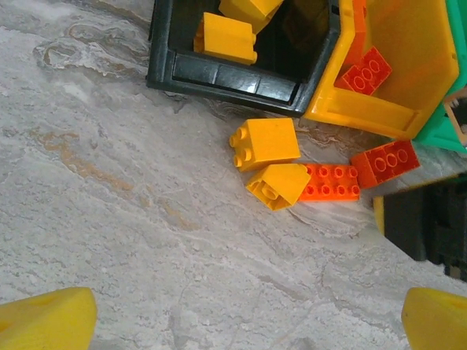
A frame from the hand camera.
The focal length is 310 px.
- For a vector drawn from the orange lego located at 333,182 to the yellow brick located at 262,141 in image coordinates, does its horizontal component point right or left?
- Left
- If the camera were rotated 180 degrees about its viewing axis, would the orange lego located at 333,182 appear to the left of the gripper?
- Yes
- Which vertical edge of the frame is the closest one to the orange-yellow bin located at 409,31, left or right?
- Right
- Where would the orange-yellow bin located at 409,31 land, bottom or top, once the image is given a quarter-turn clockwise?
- Bottom
